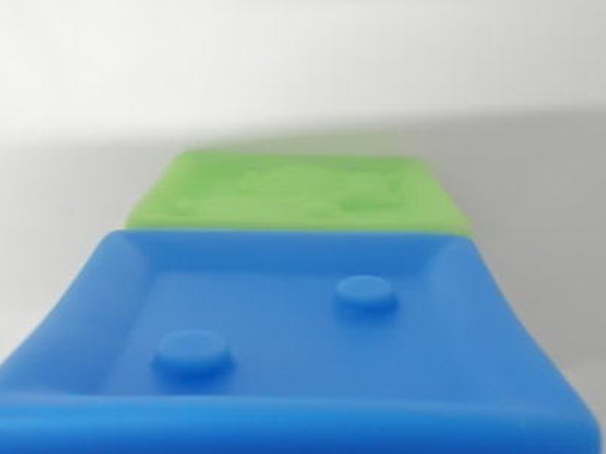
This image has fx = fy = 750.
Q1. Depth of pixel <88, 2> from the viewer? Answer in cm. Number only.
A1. 15.2

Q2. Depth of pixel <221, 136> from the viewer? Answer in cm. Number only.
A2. 15.9

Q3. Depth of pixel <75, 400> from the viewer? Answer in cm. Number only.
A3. 7.0

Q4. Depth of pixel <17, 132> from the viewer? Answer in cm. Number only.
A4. 15.9

